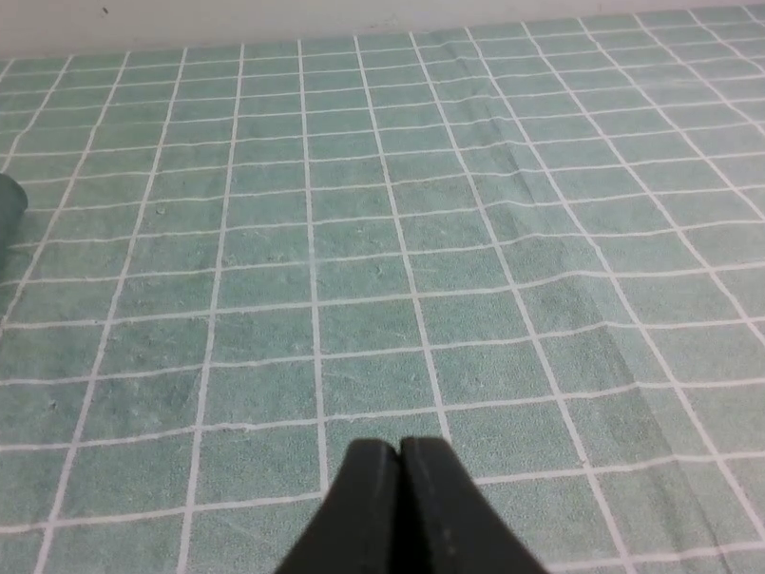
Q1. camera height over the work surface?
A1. ~238 mm.

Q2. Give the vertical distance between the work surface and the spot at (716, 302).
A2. ~0 mm.

